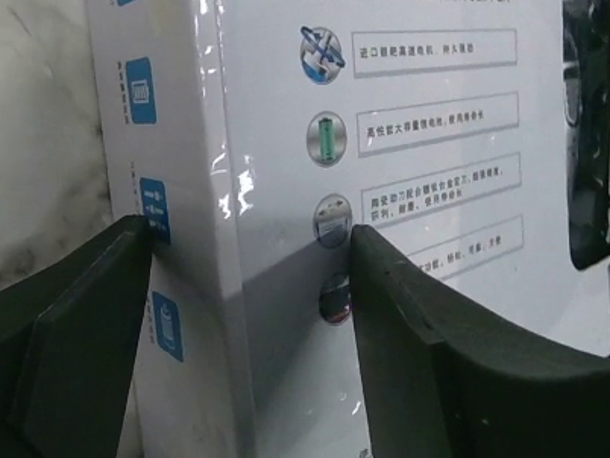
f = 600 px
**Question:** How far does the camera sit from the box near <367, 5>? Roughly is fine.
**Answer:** 15 centimetres

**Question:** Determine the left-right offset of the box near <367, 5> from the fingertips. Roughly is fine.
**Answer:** 3 centimetres to the right

